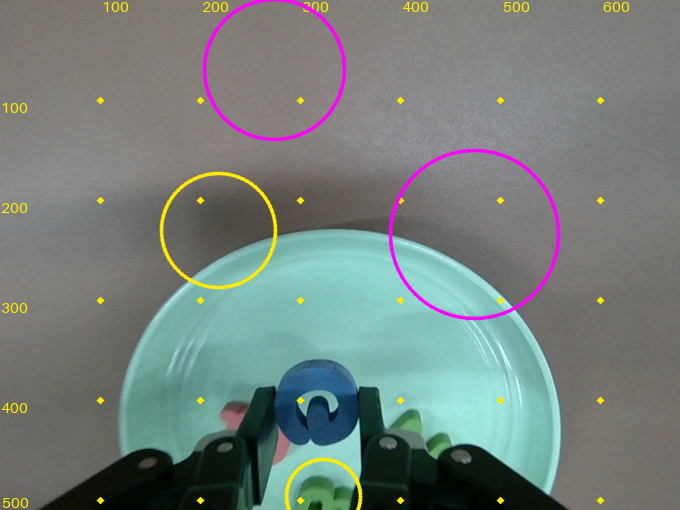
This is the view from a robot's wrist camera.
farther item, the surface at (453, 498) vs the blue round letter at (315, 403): blue round letter at (315, 403)
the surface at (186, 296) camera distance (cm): 18.1
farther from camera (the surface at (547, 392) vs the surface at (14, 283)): surface at (14, 283)
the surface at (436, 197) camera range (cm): 19.3
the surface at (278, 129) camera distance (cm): 19.1
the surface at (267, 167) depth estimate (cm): 19.4
